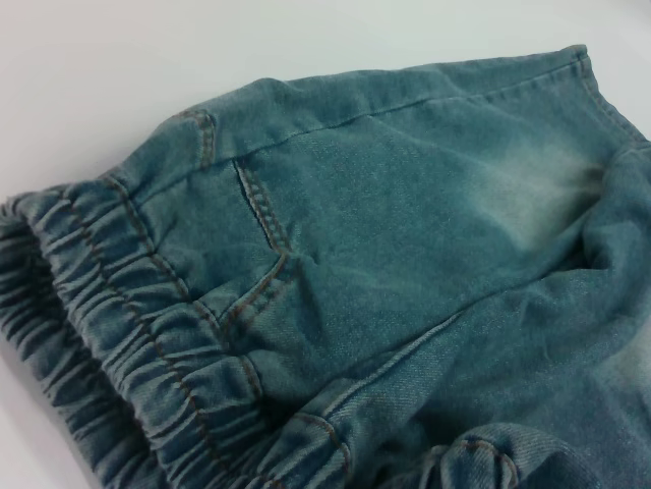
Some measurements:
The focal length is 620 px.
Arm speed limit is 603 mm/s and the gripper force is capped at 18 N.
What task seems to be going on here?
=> Probably handling or folding clothing
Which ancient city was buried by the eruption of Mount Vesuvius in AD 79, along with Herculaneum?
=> Pompeii was buried by the eruption along with Herculaneum.
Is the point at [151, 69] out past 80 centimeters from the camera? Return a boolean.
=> false
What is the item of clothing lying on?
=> A plain white surface
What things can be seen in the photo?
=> Blue denim garment, white surface
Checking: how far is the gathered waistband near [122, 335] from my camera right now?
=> 22 centimeters
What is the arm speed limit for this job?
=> The arm speed limit is 603 mm/s.
